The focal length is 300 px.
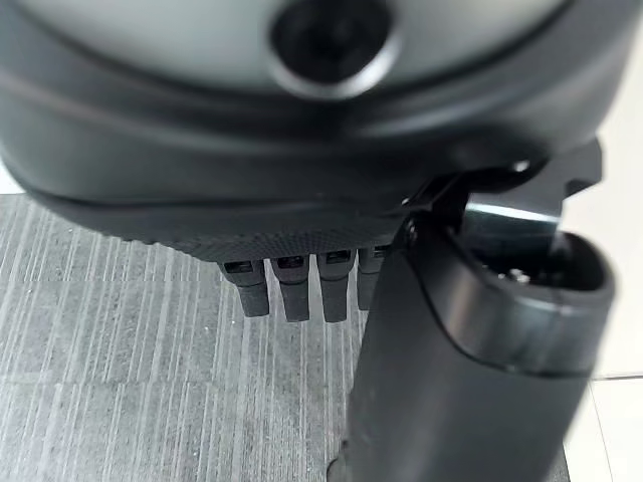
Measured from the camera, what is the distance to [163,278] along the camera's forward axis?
0.55 m

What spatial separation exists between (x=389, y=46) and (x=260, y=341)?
1.706ft

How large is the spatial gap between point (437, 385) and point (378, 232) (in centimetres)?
4.1

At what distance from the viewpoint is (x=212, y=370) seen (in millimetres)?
496

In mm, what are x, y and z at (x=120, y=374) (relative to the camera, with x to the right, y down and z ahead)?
(-351, 196, 491)

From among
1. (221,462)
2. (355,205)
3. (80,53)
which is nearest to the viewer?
(80,53)

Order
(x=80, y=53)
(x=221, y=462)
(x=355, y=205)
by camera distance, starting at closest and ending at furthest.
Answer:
1. (x=80, y=53)
2. (x=355, y=205)
3. (x=221, y=462)

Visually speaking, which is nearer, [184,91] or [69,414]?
[184,91]

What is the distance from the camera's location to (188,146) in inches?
1.91

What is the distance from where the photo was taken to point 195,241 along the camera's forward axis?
0.249 feet

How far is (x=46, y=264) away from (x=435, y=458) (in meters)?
0.74

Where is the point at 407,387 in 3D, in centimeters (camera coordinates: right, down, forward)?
(1.4, 2.7, 6.1)

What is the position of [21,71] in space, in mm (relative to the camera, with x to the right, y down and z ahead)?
(-44, -26, 41)

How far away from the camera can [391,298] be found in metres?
0.07

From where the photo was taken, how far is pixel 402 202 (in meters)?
0.06

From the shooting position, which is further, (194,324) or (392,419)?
(194,324)

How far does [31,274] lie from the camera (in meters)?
0.54

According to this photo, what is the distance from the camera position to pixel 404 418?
63mm

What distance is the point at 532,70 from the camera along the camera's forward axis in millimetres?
47

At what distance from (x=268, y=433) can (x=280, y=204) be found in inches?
19.90

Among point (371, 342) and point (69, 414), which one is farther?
point (69, 414)

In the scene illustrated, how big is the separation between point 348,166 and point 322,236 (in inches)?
1.30
